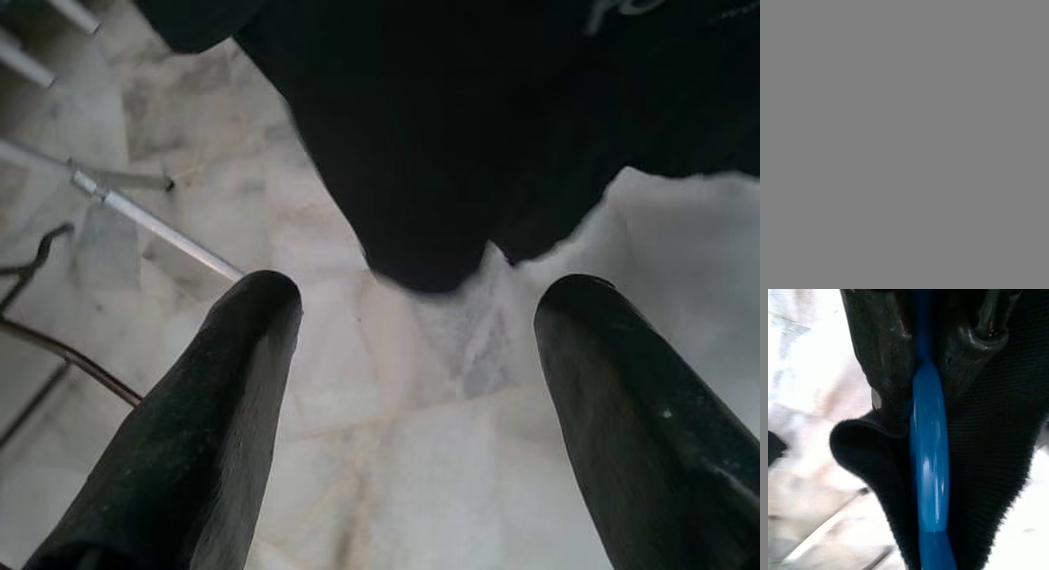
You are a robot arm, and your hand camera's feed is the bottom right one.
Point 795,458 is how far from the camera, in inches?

35.2

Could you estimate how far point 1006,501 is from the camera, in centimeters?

7.5

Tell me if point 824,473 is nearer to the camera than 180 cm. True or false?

True

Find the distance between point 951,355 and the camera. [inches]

2.4

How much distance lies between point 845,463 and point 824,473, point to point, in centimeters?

89.1

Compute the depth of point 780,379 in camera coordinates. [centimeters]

80.4

